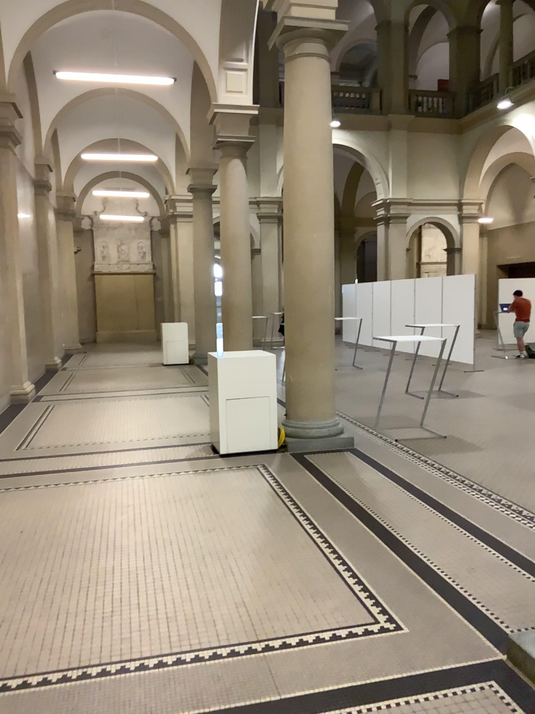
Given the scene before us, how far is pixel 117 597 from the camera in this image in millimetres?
3133

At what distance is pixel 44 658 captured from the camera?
8.64 feet

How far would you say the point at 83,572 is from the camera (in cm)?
342

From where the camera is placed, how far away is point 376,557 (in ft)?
11.6

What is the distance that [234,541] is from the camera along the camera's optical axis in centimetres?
383

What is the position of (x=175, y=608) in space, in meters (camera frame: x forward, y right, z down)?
(3.01, -0.46, 1.31)

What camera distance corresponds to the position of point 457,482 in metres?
4.82

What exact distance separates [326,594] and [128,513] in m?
1.78

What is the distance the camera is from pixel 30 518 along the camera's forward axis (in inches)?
167

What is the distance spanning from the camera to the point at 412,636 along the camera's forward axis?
273 centimetres

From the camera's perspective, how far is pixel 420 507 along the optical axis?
14.1ft

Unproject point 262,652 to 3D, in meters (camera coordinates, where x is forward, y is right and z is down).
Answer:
(2.63, -0.02, 1.34)

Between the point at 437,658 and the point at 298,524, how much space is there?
63.4 inches

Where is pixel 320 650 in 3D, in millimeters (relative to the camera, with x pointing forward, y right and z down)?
(2641, 240, 1332)
